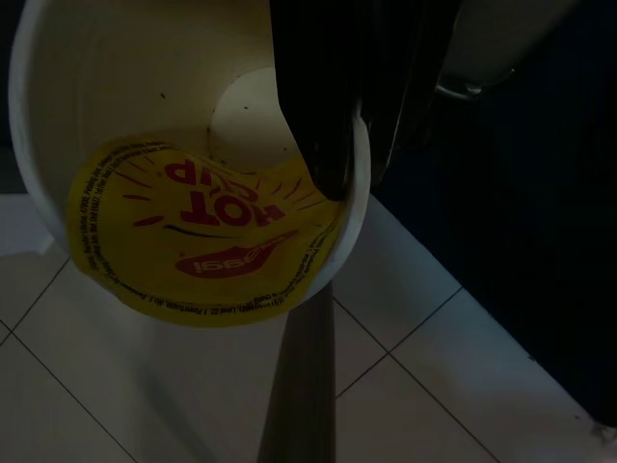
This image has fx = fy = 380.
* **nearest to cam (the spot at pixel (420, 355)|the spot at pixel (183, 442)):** the spot at pixel (420, 355)
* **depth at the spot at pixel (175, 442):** 84 centimetres
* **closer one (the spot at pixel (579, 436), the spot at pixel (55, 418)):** the spot at pixel (579, 436)
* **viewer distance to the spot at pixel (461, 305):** 68 centimetres
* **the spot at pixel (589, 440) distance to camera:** 66 centimetres
